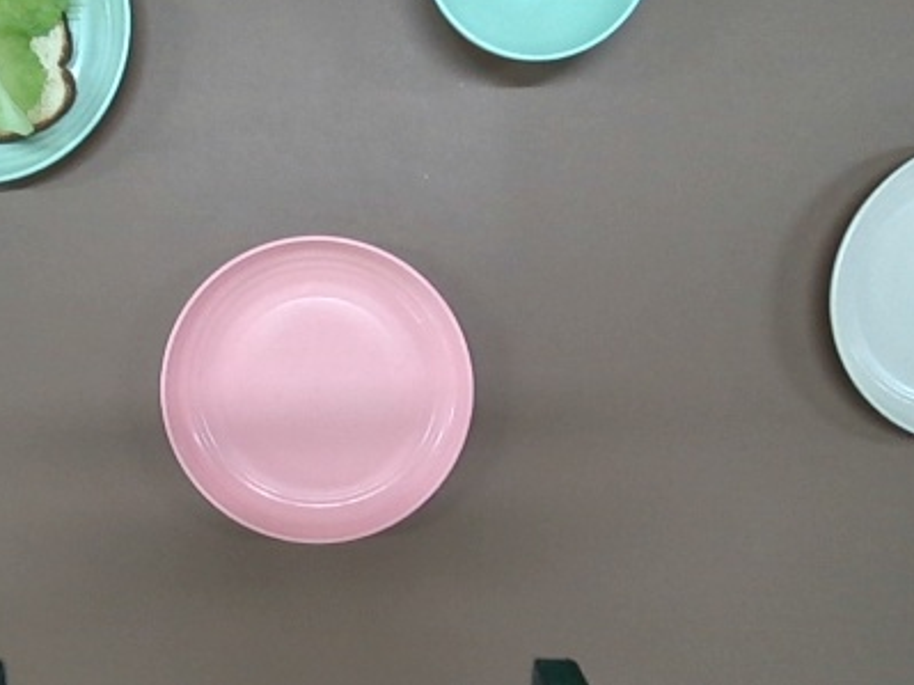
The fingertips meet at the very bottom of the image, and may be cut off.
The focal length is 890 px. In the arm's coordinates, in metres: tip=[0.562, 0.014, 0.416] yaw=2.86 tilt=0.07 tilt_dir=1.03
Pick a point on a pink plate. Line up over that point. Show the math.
Pink plate: at (317, 374)
Spot straight below the gripper: (324, 339)
Offset right in the picture ≈ -0.005 m
Offset up in the picture ≈ -0.023 m
Picture right, in the arm's axes = (cos(yaw), sin(yaw)) = (cos(2.86), sin(2.86)) = (-0.961, 0.278)
Picture up, in the arm's axes = (-sin(yaw), cos(yaw)) = (-0.278, -0.961)
Move = offset right · picture right + offset up · picture up = -0.005 · (-0.961, 0.278) + (-0.023) · (-0.278, -0.961) = (0.011, 0.021) m
Goal = tip + move = (0.562, 0.014) + (0.011, 0.021) = (0.573, 0.035) m
Length of the move = √(0.011² + 0.021²) = 0.024 m
Lined up before the move (within 0.02 m)? 0.024 ≥ 0.02, so no
